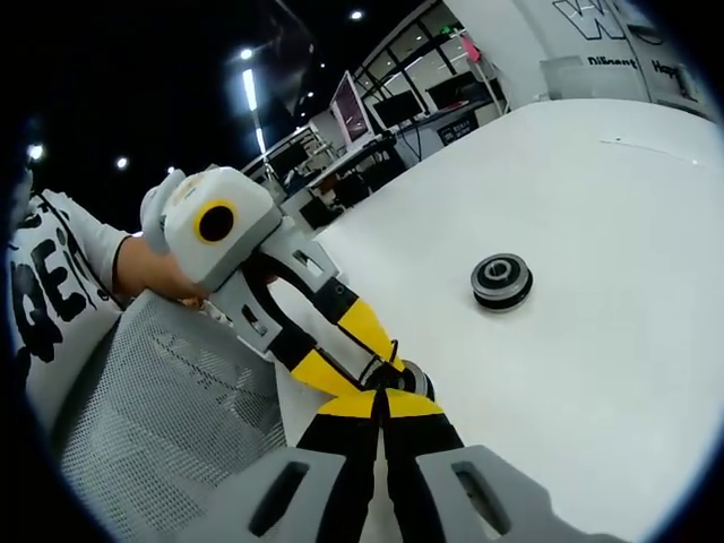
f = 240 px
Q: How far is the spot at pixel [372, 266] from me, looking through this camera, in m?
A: About 0.290m.
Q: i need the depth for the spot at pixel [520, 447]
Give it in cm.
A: About 7.6cm.
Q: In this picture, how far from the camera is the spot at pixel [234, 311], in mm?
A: About 138mm.
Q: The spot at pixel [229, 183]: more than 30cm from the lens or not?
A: No.
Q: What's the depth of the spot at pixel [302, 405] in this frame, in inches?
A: About 6.9in.
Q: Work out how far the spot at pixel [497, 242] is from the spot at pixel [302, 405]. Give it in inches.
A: About 8.7in.
